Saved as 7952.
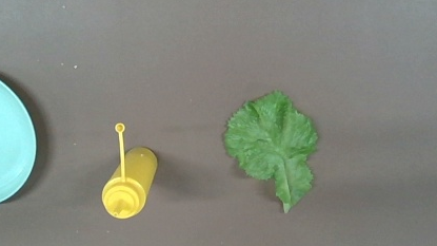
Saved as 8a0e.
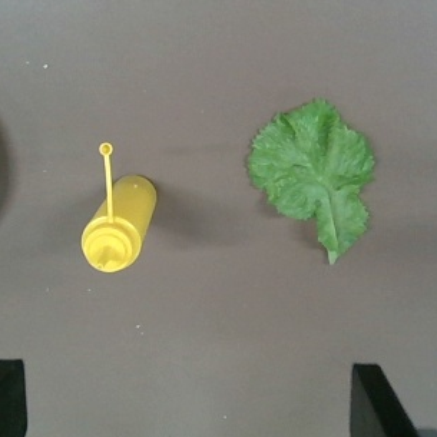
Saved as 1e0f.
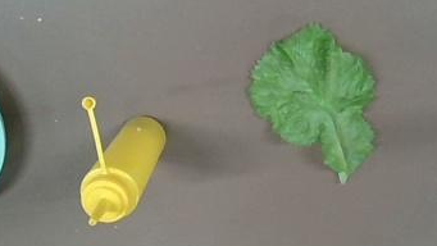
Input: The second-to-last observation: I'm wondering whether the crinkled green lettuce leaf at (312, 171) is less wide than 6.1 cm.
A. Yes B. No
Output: B.
